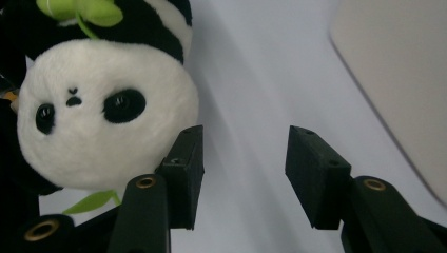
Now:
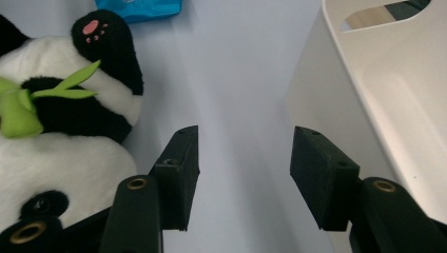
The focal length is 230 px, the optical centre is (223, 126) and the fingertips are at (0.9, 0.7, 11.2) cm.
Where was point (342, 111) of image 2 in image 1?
out of view
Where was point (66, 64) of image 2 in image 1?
out of view
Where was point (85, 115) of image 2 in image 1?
[149, 27]
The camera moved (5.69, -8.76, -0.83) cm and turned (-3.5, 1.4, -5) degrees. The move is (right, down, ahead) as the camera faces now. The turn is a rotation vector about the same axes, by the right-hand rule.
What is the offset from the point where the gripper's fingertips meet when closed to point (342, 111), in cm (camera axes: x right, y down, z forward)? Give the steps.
Match in image 1: out of view, so can't triangulate
Depth ≈ 15.8 cm
Right of the camera = (x - centre x) × depth / focal length = (342 - 223) × 15.8 / 230 = 8.2 cm
Down from the camera = (y - centre y) × depth / focal length = (111 - 126) × 15.8 / 230 = -1.0 cm
Offset = (right, down, depth) - fingertips = (8.2, -1.0, 15.8) - (0.9, 0.7, 11.2) = (7.3, -1.7, 4.6) cm
Between the fingers? no
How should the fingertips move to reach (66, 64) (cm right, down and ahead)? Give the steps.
Match in image 1: out of view, so can't triangulate
Depth ≈ 19.1 cm
Right of the camera = (x - centre x) × depth / focal length = (66 - 223) × 19.1 / 230 = -13.0 cm
Down from the camera = (y - centre y) × depth / focal length = (64 - 126) × 19.1 / 230 = -5.1 cm
Offset = (right, down, depth) - fingertips = (-13.0, -5.1, 19.1) - (0.9, 0.7, 11.2) = (-13.9, -5.8, 7.9) cm
Between the fingers? no
